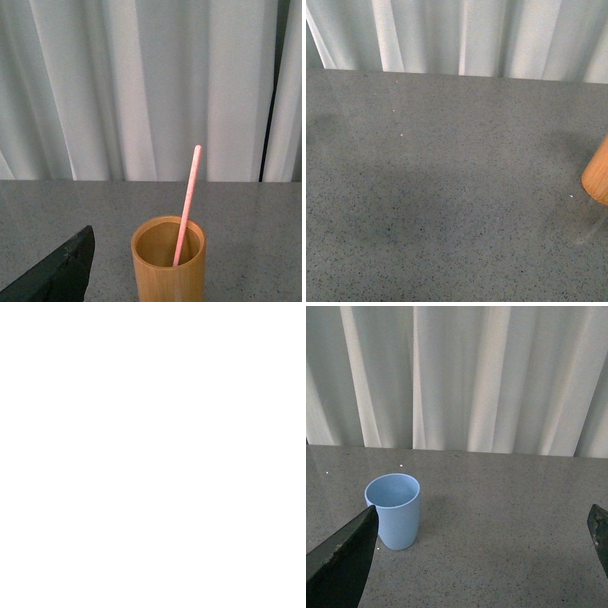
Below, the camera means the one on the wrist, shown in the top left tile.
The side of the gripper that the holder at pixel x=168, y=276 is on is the left.
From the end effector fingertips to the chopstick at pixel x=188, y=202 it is 22.4 cm.
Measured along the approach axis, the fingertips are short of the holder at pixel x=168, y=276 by 11.3 cm.
